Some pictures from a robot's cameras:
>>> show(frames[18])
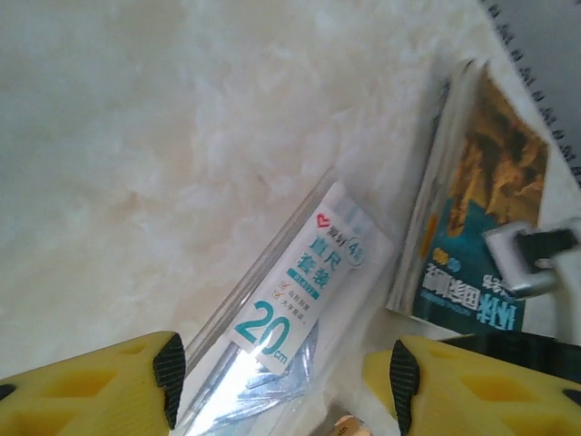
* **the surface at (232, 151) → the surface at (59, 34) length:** 11.2 centimetres
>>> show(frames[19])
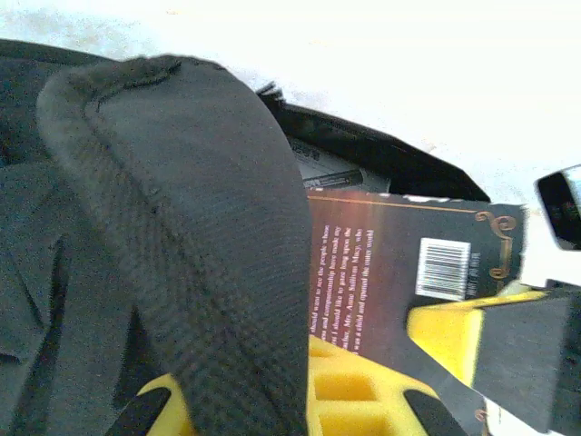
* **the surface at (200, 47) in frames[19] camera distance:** 38.9 centimetres
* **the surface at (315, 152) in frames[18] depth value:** 25.8 centimetres
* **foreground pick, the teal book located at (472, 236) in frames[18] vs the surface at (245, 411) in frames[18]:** the surface at (245, 411) in frames[18]
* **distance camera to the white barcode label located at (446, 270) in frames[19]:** 19.1 centimetres
